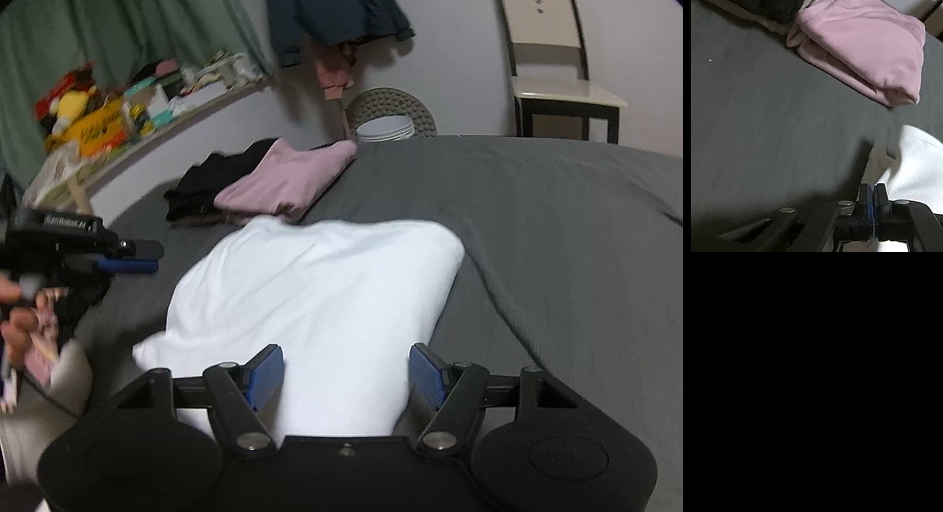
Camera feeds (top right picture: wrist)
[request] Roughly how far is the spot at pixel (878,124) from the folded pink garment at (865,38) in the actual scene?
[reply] 82 mm
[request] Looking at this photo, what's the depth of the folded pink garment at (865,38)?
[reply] 239 mm
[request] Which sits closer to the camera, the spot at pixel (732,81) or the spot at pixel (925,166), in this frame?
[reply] The spot at pixel (925,166)
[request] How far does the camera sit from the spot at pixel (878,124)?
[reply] 245 mm
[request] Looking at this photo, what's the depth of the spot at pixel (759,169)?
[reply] 176 mm
